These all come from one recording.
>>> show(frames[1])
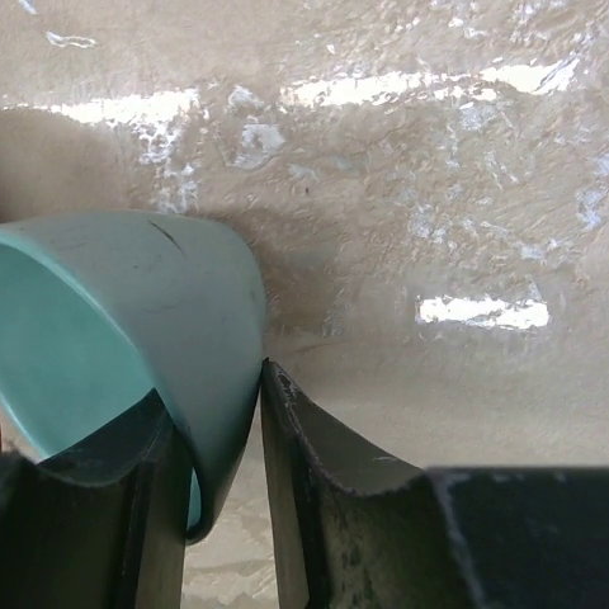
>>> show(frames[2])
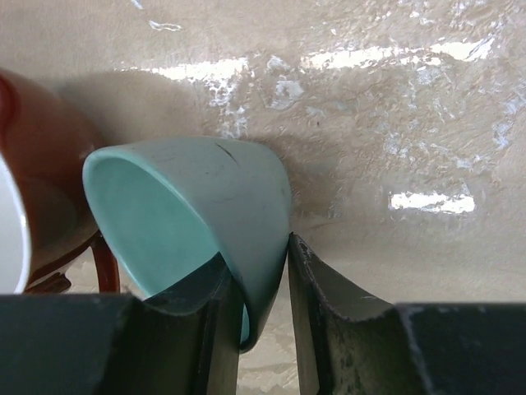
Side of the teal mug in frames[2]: left.
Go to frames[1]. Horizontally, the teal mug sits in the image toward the left.
